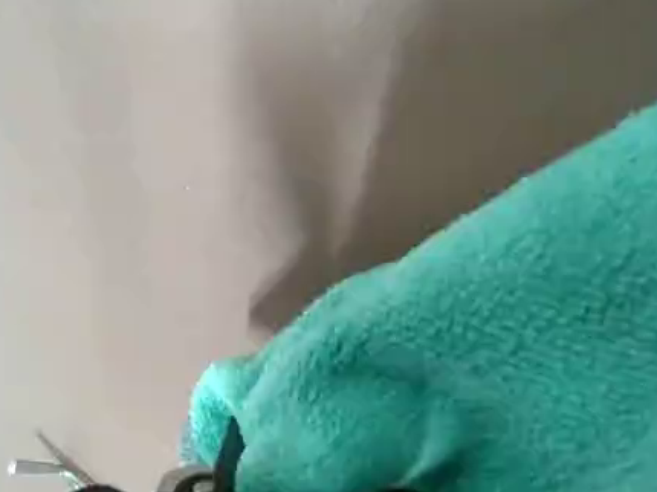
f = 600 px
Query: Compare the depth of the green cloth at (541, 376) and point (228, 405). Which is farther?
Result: Point (228, 405) sits farther back.
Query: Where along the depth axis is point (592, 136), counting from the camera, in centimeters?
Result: The camera is 11.9 cm from point (592, 136).
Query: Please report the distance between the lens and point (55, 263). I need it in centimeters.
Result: Approximately 19.5 cm.
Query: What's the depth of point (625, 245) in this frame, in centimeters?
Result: Roughly 10.7 cm.
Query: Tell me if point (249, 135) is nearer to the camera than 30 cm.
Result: Yes.
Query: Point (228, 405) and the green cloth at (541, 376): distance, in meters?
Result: Around 0.068 m, point to point.
